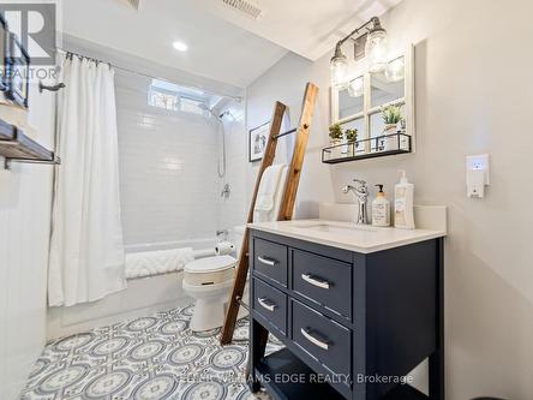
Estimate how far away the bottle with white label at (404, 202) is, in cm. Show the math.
Edges: (404, 170), (404, 228)
Actual span ≈ 28.2 cm
Span in the image = 228 − 170 = 58 px
Focal length ≈ 240 px
Depth = focal length × actual span / span in the image = 240 × 28.2 / 58 = 116.7 cm
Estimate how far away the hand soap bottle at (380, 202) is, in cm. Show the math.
Edges: (381, 184), (380, 226)
Actual span ≈ 22.5 cm
Span in the image = √((381 − 380)² + (226 − 184)²) = 42 px
Depth = focal length × actual span / span in the image = 240 × 22.5 / 42 = 128.6 cm
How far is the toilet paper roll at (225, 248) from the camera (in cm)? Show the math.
Edges: (214, 248), (234, 248)
Actual span ≈ 21.1 cm
Span in the image = 234 − 214 = 20 px
Depth = focal length × actual span / span in the image = 240 × 21.1 / 20 = 253.2 cm
